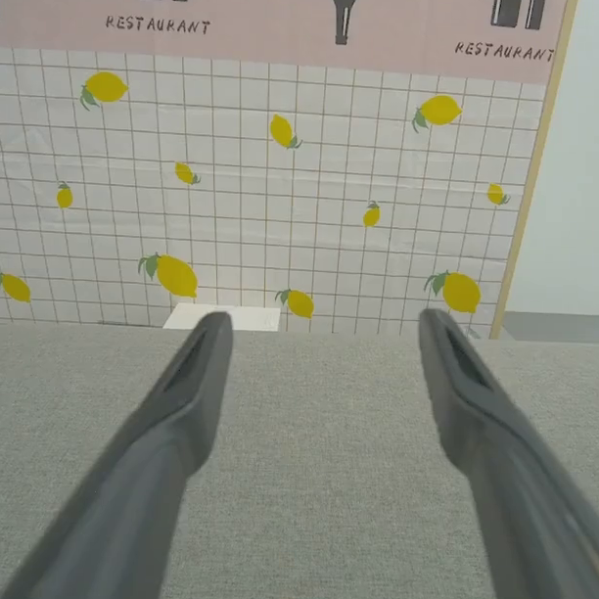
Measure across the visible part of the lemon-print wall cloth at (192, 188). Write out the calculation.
Actual size ≈ 47.3 cm
Edge pixels: (188, 300), (197, 59)
Size in pixels = √((197 - 188)² + (300 - 59)²) = 241 px
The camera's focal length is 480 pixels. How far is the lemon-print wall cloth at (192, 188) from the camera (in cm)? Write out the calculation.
Depth = focal length × actual size / size in pixels = 480 × 47.3 / 241 = 94.2 cm
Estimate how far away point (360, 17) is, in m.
0.810
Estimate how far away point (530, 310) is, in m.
1.218
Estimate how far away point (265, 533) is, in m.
0.278
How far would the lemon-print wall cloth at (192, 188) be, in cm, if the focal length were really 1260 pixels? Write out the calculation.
Depth = focal length × actual size / size in pixels = 1260 × 47.3 / 241 = 247.3 cm
